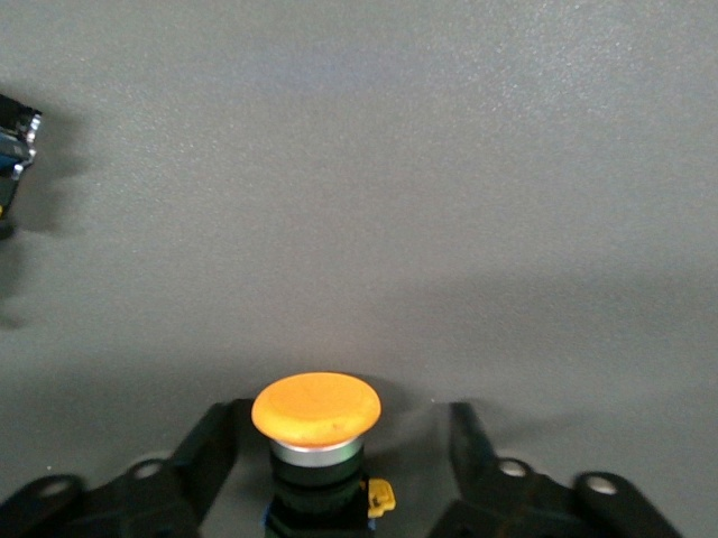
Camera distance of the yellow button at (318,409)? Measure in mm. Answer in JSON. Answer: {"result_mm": 133}
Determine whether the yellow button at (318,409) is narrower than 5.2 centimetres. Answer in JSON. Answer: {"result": true}
